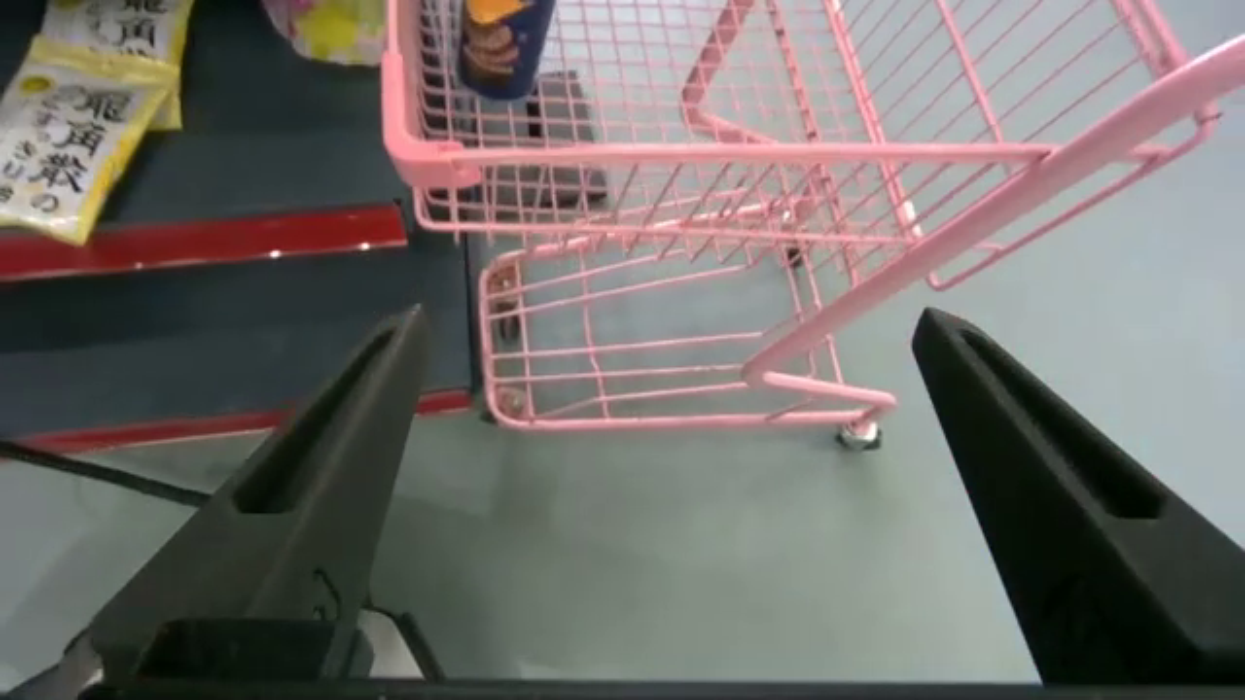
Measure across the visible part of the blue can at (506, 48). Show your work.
True size ~ 6.0 cm
Endpoints: (459, 46), (541, 51)
Size in pixels = sqrt((541 - 459)**2 + (51 - 46)**2) = 82 px
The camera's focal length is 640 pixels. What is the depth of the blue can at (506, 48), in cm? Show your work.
Depth = focal length * true size / size in pixels = 640 * 6.0 / 82 = 46.8 cm
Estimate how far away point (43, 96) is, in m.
0.566
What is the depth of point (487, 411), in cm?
100.1
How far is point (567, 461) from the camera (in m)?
1.020
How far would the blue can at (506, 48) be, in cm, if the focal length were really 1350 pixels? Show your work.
Depth = focal length * true size / size in pixels = 1350 * 6.0 / 82 = 98.8 cm
